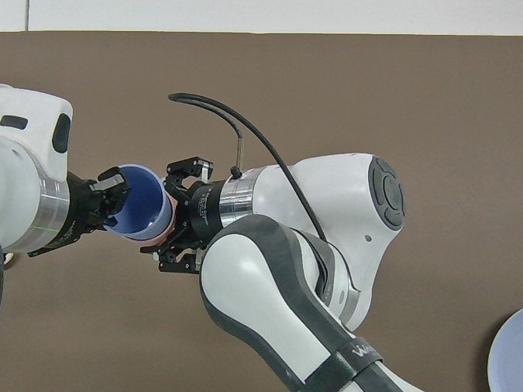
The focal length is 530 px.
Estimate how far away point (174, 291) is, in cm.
85.2
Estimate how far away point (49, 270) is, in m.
0.852
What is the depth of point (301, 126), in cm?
88.3
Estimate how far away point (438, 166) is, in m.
0.878
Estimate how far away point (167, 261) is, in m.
0.656
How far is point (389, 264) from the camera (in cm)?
85.2
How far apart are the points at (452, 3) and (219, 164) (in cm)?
49.1
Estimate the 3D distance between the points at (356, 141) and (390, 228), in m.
0.449
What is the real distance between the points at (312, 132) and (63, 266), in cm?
46.1
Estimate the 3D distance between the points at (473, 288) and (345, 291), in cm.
47.1
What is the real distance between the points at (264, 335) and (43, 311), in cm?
55.7
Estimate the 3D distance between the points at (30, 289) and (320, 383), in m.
0.620
